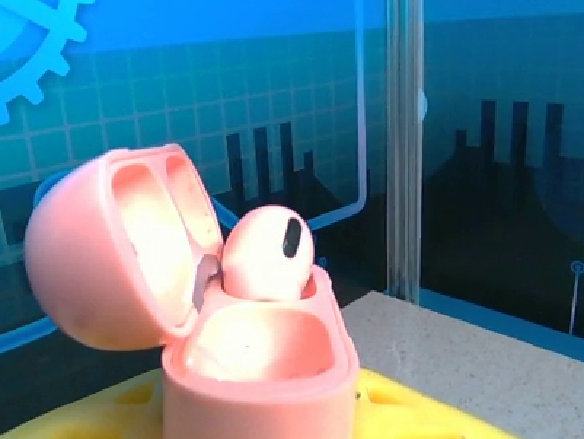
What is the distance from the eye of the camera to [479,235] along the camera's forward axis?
2.777 ft

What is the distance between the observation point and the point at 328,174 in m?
0.79

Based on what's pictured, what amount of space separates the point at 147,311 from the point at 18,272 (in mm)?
511

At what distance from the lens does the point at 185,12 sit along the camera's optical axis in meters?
0.59

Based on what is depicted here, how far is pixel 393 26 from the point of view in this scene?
32.06 inches

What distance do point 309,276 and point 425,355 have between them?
27.18 inches

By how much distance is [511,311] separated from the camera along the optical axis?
33.19 inches

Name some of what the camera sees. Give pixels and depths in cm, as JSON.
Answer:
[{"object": "charging case", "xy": [258, 430], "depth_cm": 5.3}]

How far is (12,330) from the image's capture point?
0.52m

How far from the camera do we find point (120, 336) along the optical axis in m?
0.06

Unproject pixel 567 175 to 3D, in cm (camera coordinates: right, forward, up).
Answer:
(34.6, 73.6, 5.6)

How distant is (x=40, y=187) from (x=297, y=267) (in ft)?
1.59

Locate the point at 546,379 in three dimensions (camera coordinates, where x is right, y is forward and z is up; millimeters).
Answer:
(294, 685, -185)

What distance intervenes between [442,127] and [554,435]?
428 millimetres

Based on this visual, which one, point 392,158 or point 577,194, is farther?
point 392,158

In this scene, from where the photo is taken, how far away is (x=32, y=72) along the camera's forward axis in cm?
48.6

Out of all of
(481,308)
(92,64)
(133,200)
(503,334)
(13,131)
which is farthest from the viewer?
(481,308)

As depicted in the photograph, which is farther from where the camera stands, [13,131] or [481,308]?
[481,308]
